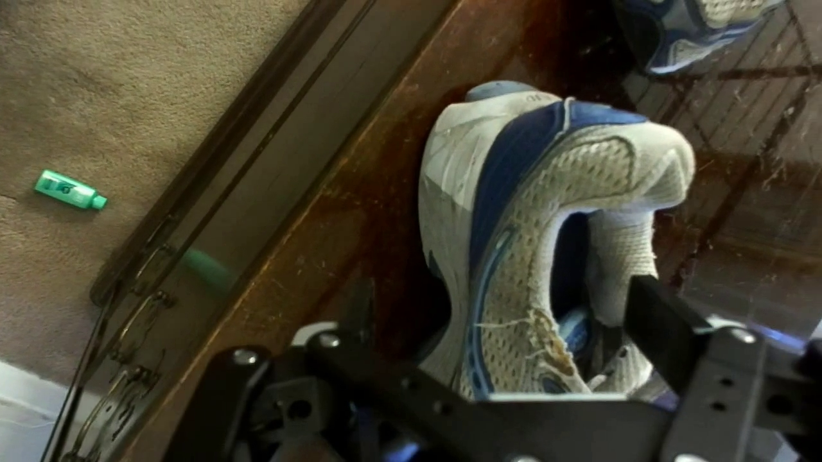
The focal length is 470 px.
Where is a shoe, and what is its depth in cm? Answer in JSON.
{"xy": [552, 172], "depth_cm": 16.7}
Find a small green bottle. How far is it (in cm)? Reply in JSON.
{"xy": [55, 185], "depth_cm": 79.3}
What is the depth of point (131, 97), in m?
0.822
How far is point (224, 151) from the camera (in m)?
0.722
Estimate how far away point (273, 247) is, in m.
0.211
